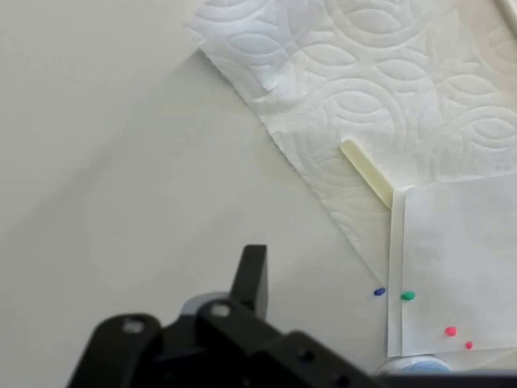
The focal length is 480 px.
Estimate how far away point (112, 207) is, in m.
0.266
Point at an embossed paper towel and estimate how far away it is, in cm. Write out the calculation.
Position in the image: (379, 61)
Endpoints: (280, 148), (502, 18)
Size in the image = √((502 − 280)² + (148 − 18)²) = 257 px
True size ≈ 12.5 cm
Distance from the camera = focal length × true size ÷ size in the image = 480 × 12.5 ÷ 257 = 23.3 cm
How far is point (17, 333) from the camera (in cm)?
30.0
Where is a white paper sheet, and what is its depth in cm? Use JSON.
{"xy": [479, 222], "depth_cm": 27.9}
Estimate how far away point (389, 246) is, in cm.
28.4
